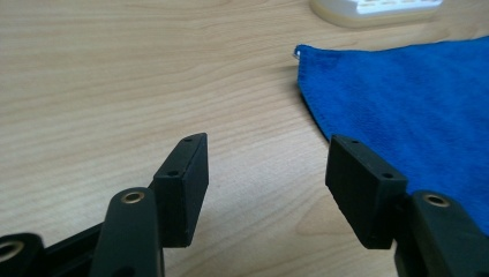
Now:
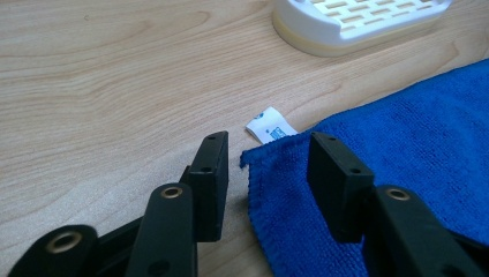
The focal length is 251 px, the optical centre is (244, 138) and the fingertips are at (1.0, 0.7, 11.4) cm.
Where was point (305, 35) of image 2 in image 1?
[331, 8]
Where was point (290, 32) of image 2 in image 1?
[321, 8]
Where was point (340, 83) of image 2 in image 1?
[356, 41]
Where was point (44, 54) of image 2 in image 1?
[172, 9]
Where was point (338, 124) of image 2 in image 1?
[354, 56]
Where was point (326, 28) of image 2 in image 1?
[347, 3]
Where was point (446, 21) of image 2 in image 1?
[442, 16]
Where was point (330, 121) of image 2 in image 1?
[348, 53]
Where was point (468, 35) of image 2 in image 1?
[459, 26]
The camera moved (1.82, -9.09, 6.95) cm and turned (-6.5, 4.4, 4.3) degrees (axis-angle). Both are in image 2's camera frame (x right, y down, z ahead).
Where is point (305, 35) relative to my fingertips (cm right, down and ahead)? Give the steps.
Match in image 1: (331, 8)
Lens distortion: small
Corrected for the turn = (331, 8) rotated by (6.5, -4.4, -4.3) degrees = (304, -33)
Shift in y = -33 - 35 = -68 px
Pixels from centre = -33 - 138 = -171 px
Depth = (focal length * move down - pixels from centre * move ahead) / shift = (251 * (-9.09) - (-171) * 6.95) / (-68) = (-2281.59 - (-1188.45)) / (-68) = -1093.14 / (-68) = 16.1 cm
Right of the camera = (x - centre x) * depth / focal length = (305 - 244) * 16.1 / 251 = 3.9 cm
Down from the camera = (y - centre y) * depth / focal length = (35 - 138) * 16.1 / 251 = -6.6 cm
Offset = (right, down, depth) - fingertips = (3.9, -6.6, 16.1) - (1.0, 0.7, 11.4) = (2.9, -7.3, 4.7) cm
Between the fingers? no
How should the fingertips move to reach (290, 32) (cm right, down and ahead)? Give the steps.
Match in image 1: (321, 8)
Lens distortion: small
Corrected for the turn = (321, 8) rotated by (6.5, -4.4, -4.3) degrees = (293, -33)
Shift in y = -33 - 32 = -65 px
Pixels from centre = -33 - 138 = -171 px
Depth = (focal length * move down - pixels from centre * move ahead) / shift = (251 * (-9.09) - (-171) * 6.95) / (-65) = (-2281.59 - (-1188.45)) / (-65) = -1093.14 / (-65) = 16.8 cm
Right of the camera = (x - centre x) * depth / focal length = (290 - 244) * 16.8 / 251 = 3.1 cm
Down from the camera = (y - centre y) * depth / focal length = (32 - 138) * 16.8 / 251 = -7.1 cm
Offset = (right, down, depth) - fingertips = (3.1, -7.1, 16.8) - (1.0, 0.7, 11.4) = (2.1, -7.8, 5.4) cm
Between the fingers? no
